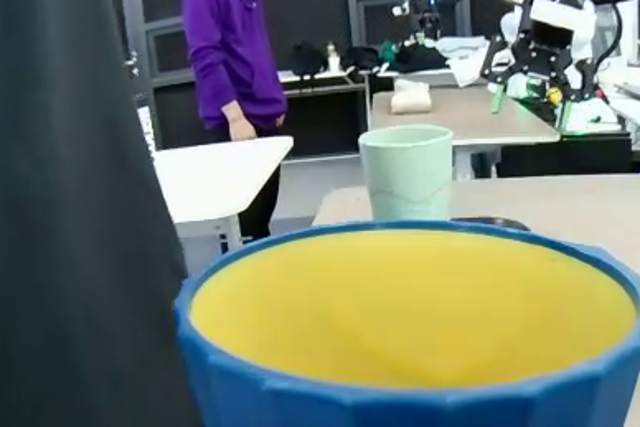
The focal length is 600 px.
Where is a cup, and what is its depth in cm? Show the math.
Pixel: (406, 160)
Opposite edges: (365, 173), (452, 173)
Apparent size = 452 − 365 = 87 px
Physical size ≈ 7.9 cm
Distance from the camera = focal length × physical size ÷ apparent size = 600 × 7.9 ÷ 87 = 54.5 cm
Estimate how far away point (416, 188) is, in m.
0.526
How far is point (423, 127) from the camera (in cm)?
57.2
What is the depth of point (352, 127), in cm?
442.8
